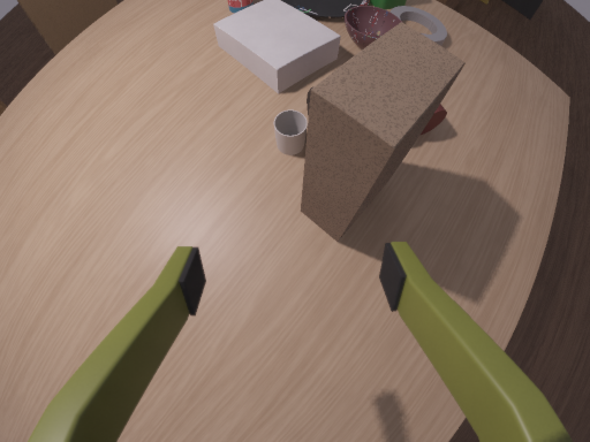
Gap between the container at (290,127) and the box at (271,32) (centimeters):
6.9
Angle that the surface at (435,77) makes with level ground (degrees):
0
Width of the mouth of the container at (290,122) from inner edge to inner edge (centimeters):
3.7
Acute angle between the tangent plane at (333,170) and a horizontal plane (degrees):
90
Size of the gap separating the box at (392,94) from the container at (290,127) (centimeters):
5.2
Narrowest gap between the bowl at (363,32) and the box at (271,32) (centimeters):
3.0
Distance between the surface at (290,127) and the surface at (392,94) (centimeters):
23.2
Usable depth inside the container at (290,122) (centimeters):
4.4
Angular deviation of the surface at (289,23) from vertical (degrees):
90
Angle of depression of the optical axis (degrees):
73
